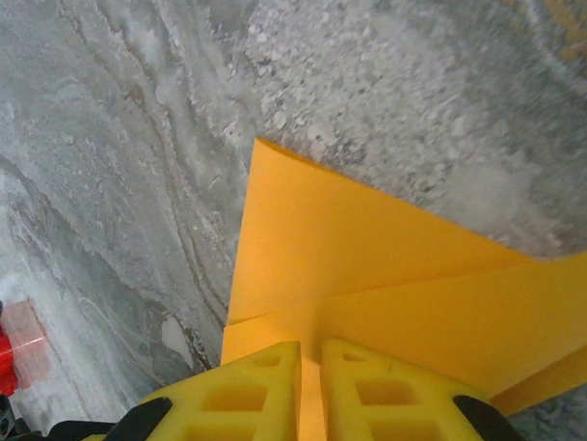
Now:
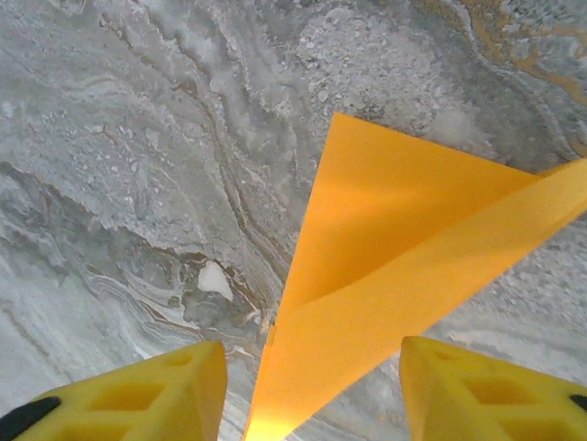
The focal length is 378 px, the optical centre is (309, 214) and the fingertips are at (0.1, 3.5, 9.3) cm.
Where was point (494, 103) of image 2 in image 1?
[574, 160]
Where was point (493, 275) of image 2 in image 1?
out of view
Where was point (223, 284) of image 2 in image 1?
[183, 346]
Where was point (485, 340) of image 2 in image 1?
out of view
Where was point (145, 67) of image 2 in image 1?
[98, 67]
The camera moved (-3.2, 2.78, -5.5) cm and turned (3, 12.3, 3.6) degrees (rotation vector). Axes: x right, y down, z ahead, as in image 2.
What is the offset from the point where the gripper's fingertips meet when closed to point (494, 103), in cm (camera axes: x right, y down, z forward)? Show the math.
Same point in image 1: (574, 160)
Lens distortion: small
With the camera's turn undone = (574, 160) rotated by (-3, -12.3, -3.6) degrees = (463, 173)
Parallax in y = 173 - 103 = 70 px
Pixels from centre = 173 - 214 = -41 px
Depth = (focal length * move down - pixels from centre * move ahead) / parallax = (378 * 2.78 - (-41) * (-5.5)) / 70 = (1050.84 - 225.5) / 70 = 825.34 / 70 = 11.8 cm
Right of the camera = (x - centre x) * depth / focal length = (494 - 309) * 11.8 / 378 = 5.8 cm
Down from the camera = (y - centre y) * depth / focal length = (103 - 214) * 11.8 / 378 = -3.5 cm
Offset = (right, down, depth) - fingertips = (5.8, -3.5, 11.8) - (0.1, 3.5, 9.3) = (5.7, -7.0, 2.5) cm
Between the fingers? no
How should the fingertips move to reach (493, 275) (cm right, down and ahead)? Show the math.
Same point in image 1: out of view, so can't triangulate
Depth by eye ≈ 12.1 cm
Right of the camera = (x - centre x) * depth / focal length = (493 - 309) * 12.1 / 378 = 5.9 cm
Down from the camera = (y - centre y) * depth / focal length = (275 - 214) * 12.1 / 378 = 2.0 cm
Offset = (right, down, depth) - fingertips = (5.9, 2.0, 12.1) - (0.1, 3.5, 9.3) = (5.8, -1.5, 2.8) cm
Between the fingers? no
